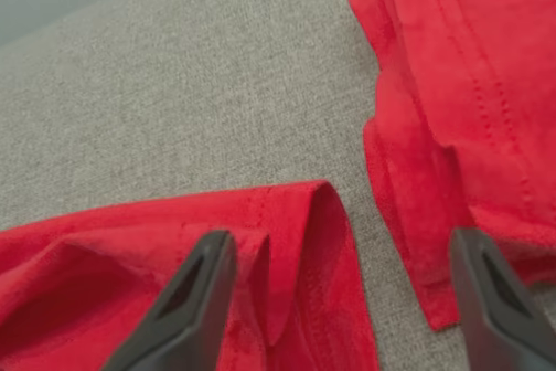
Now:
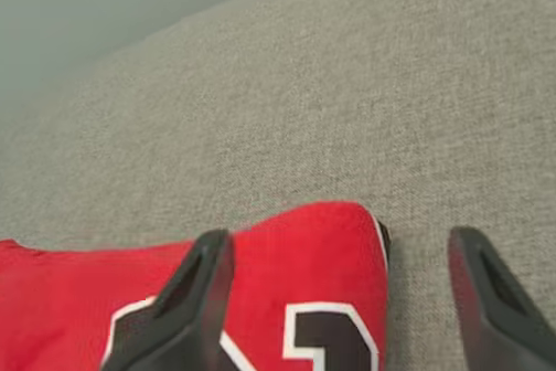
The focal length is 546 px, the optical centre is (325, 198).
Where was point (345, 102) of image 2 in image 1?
out of view
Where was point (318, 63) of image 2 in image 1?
out of view
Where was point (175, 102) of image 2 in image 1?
out of view
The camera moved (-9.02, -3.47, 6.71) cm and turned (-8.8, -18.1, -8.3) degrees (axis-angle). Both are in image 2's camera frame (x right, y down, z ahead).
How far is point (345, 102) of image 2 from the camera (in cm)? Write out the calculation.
In image 1: out of view, so can't triangulate
Depth by eye ≈ 21.0 cm
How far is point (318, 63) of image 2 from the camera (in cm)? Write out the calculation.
In image 1: out of view, so can't triangulate
Depth by eye ≈ 23.5 cm
